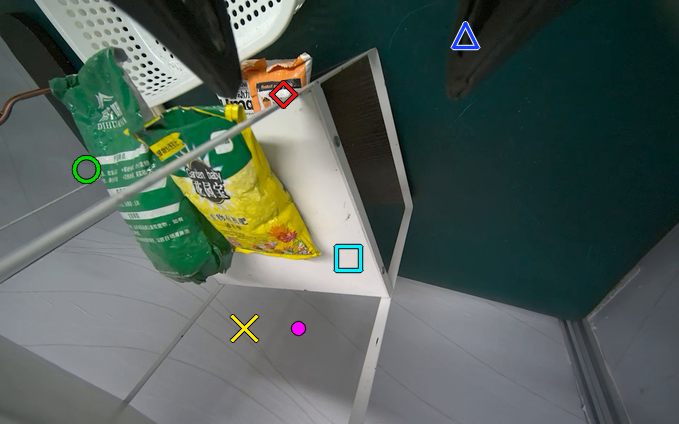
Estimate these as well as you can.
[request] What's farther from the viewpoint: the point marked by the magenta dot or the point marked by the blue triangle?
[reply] The point marked by the magenta dot.
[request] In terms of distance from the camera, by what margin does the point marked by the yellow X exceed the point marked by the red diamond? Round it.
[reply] About 8 inches.
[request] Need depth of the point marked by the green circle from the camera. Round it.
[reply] About 26 inches.
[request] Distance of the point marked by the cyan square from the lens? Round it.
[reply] About 9 inches.
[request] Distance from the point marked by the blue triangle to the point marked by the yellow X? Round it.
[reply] About 20 inches.
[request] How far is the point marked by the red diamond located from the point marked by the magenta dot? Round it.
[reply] About 15 inches.
